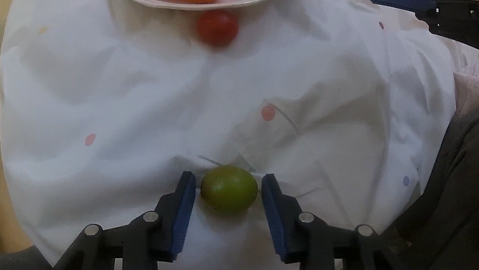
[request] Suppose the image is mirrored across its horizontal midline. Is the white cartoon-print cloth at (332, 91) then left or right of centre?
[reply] right
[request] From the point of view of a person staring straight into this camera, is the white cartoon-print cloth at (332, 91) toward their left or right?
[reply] left
